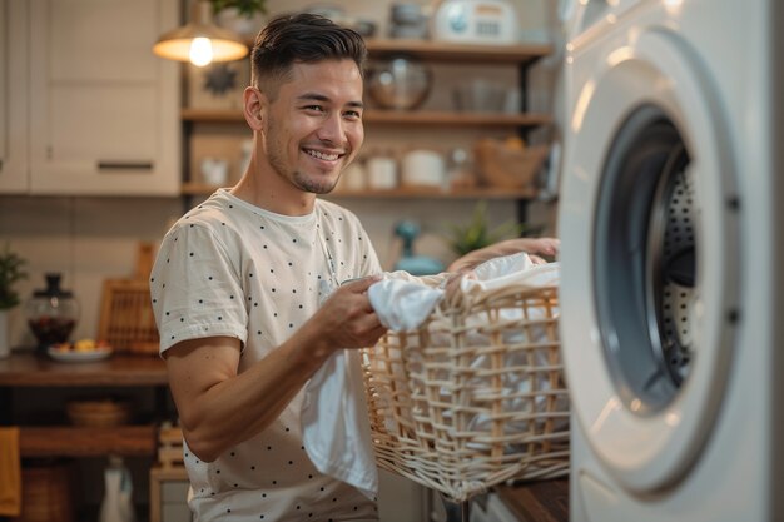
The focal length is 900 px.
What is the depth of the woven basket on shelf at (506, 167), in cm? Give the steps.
Endpoints: (474, 148), (545, 157)
Real size ≈ 25.9 cm
Size in the image = √((545 - 474)² + (157 - 148)²) = 72 px
Depth = focal length × real size / size in the image = 900 × 25.9 / 72 = 323.8 cm
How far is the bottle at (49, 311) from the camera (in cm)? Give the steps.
Endpoints: (46, 273), (46, 349)
Real size ≈ 27.4 cm
Size in the image = 349 - 273 = 76 px
Depth = focal length × real size / size in the image = 900 × 27.4 / 76 = 324.5 cm
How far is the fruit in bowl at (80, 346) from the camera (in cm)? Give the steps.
Endpoints: (48, 347), (110, 346)
Real size ≈ 21.3 cm
Size in the image = √((110 - 48)² + (347 - 346)²) = 62 px
Depth = focal length × real size / size in the image = 900 × 21.3 / 62 = 309.2 cm
